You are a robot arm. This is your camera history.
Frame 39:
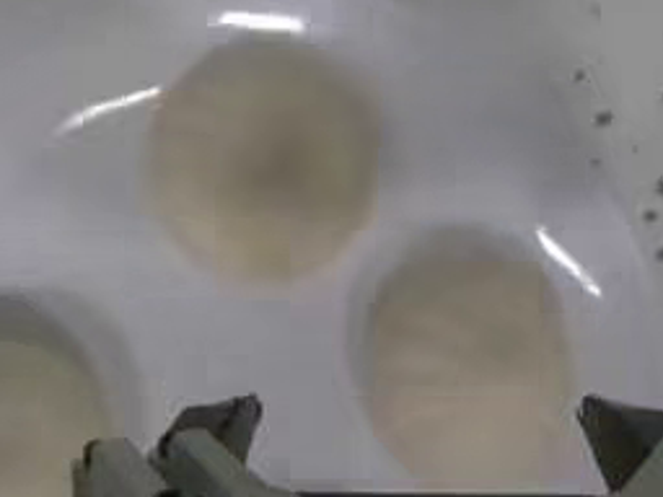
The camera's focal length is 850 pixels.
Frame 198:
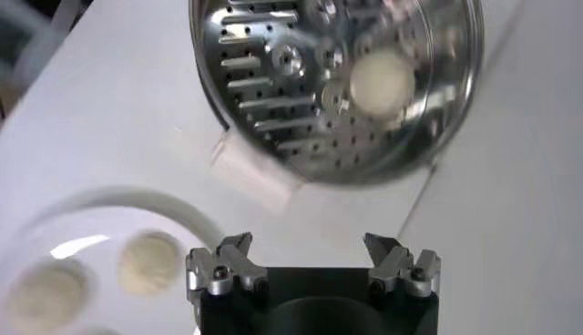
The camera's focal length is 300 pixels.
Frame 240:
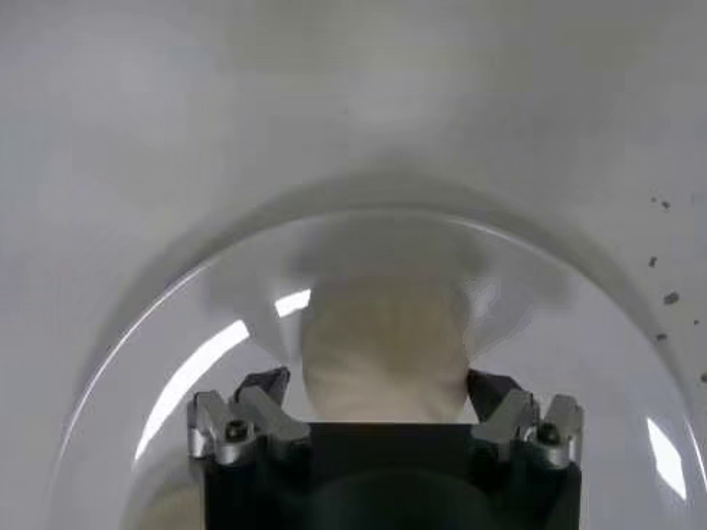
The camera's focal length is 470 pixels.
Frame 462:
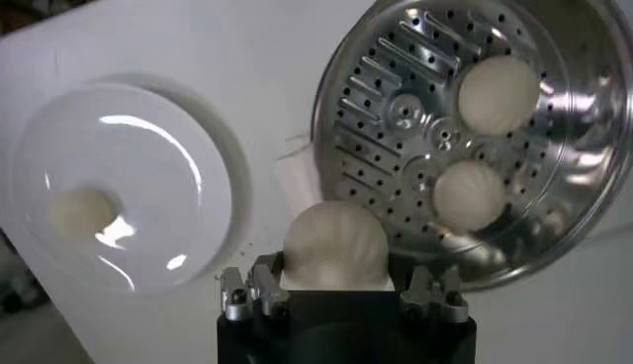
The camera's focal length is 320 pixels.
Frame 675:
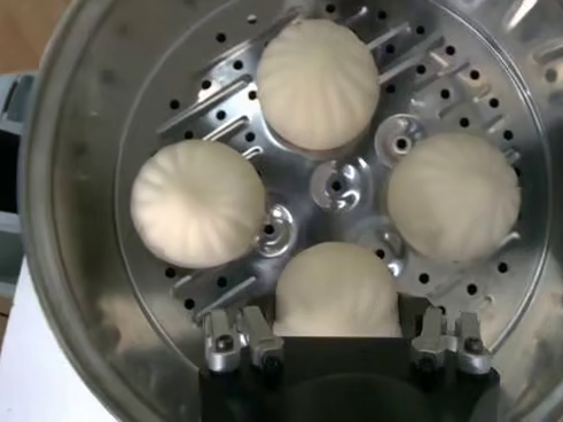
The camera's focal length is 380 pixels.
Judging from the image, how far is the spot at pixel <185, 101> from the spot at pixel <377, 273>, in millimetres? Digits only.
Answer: 168
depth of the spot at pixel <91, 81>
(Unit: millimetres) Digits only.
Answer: 210
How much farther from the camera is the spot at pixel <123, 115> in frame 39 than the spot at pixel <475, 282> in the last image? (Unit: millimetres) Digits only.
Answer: 71
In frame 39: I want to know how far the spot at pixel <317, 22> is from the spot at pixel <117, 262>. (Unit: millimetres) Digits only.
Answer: 111
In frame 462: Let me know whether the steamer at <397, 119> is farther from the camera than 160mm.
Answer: yes
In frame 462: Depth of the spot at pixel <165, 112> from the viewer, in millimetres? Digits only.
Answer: 457
